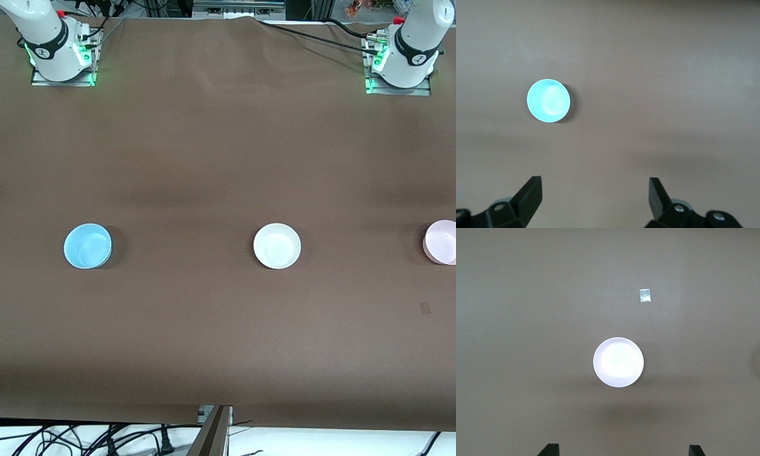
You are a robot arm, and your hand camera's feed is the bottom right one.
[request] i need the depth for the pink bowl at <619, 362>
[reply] Estimated at 56.3 centimeters.
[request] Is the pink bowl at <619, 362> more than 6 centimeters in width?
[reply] yes
